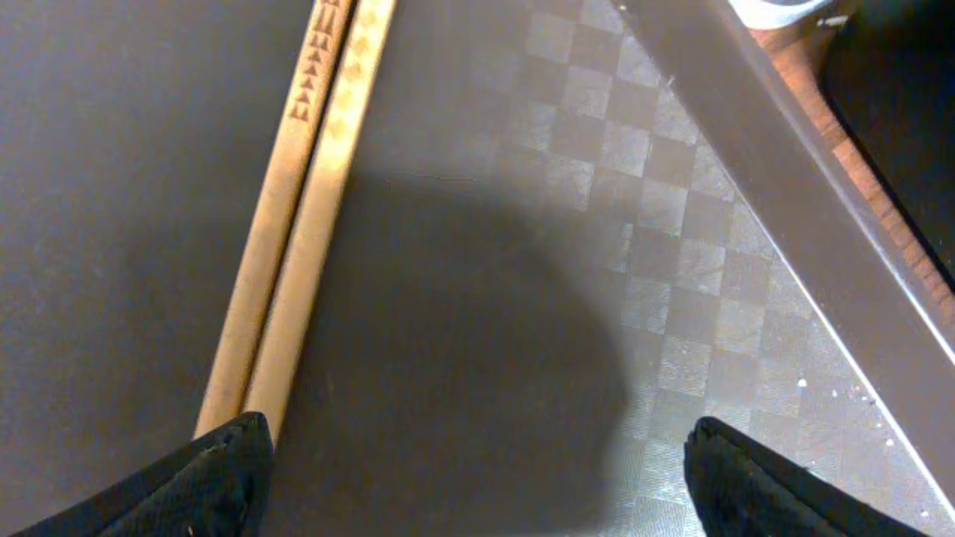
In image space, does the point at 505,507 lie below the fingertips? Yes.
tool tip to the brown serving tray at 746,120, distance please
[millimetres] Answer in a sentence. The Euclidean distance from the gripper fingertips to the brown serving tray at 746,120 is 103 mm.
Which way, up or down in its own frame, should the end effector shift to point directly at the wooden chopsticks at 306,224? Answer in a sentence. For pointing at the wooden chopsticks at 306,224, the required vertical shift in gripper coordinates is up.
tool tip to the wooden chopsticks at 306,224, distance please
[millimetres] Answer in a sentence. The Euclidean distance from the gripper fingertips to the wooden chopsticks at 306,224 is 60 mm.
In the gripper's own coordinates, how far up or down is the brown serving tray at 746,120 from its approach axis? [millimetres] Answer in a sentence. The TCP, moving up or down in the gripper's frame to center on the brown serving tray at 746,120, needs to go 53 mm up.
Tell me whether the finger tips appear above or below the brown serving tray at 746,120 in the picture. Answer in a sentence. The finger tips appear below the brown serving tray at 746,120 in the picture.
